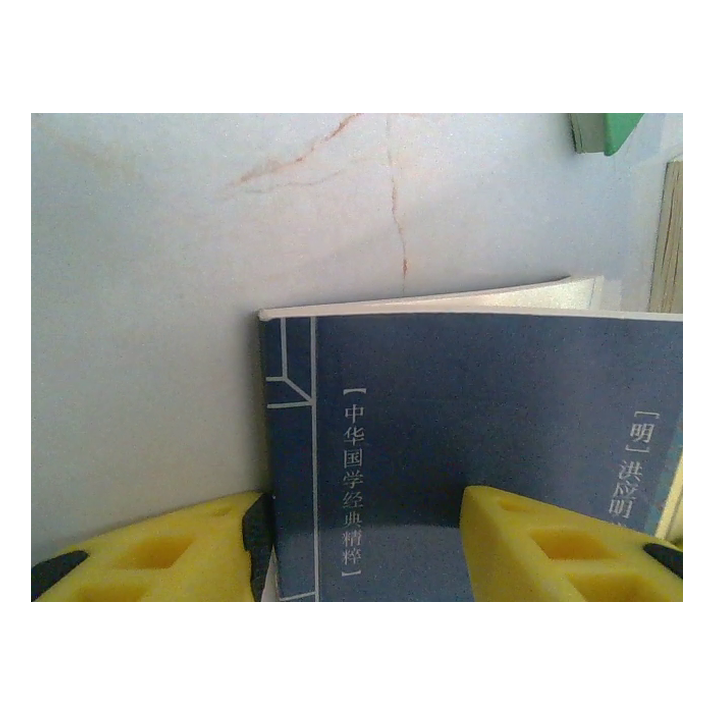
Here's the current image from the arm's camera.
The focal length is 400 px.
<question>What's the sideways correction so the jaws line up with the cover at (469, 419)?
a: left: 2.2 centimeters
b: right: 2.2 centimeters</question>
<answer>b</answer>
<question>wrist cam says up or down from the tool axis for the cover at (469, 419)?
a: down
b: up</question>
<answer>b</answer>
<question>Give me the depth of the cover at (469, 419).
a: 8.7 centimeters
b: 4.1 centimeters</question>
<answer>a</answer>
